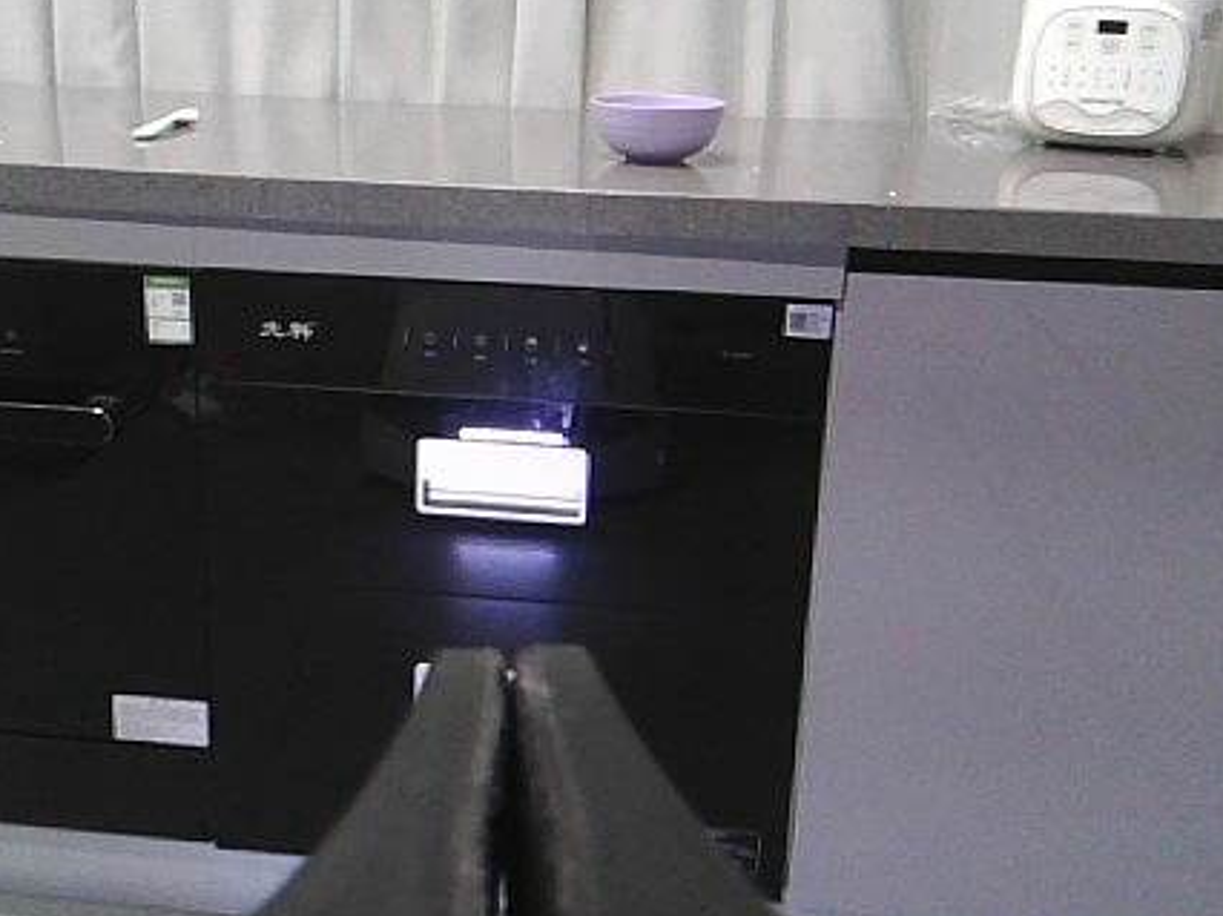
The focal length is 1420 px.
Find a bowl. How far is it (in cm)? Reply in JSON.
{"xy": [653, 127], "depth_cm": 133.7}
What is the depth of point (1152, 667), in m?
1.296
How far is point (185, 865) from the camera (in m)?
1.506
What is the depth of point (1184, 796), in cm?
133.3
